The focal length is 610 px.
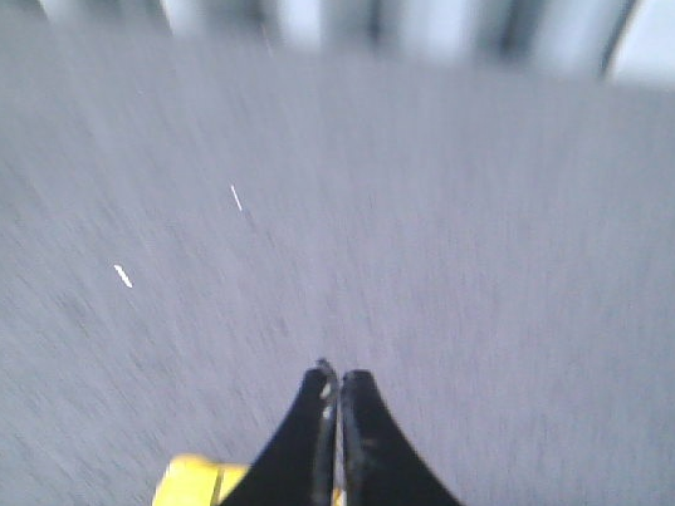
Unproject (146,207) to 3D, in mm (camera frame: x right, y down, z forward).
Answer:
(-142, -34, 461)

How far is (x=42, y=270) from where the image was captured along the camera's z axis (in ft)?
1.395

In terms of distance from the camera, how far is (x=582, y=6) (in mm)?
548

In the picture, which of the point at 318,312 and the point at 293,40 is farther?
the point at 293,40

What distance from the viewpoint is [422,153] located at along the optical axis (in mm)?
503

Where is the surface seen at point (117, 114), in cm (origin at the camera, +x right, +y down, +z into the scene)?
(-18.2, -11.5, 51.3)

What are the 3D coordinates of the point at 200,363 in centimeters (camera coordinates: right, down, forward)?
(-8.7, 7.0, 39.3)

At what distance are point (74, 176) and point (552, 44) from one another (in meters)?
0.444

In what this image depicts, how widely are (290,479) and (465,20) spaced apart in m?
0.565

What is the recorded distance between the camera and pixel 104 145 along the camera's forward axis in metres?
0.493

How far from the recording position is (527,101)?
1.772ft

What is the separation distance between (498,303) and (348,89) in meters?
0.237

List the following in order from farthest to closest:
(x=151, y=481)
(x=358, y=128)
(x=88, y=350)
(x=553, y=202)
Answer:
(x=358, y=128) → (x=553, y=202) → (x=88, y=350) → (x=151, y=481)

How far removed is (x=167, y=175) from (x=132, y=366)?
15.9 cm

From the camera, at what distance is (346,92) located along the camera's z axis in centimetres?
54.0

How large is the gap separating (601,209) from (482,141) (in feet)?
0.357

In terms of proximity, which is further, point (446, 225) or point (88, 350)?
point (446, 225)

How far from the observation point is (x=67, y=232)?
44.4 cm

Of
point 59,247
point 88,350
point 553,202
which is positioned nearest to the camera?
point 88,350

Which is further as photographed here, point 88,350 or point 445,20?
point 445,20

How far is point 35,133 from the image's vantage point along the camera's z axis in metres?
0.497

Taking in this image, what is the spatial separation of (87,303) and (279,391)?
0.470ft

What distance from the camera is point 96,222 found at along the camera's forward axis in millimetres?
450
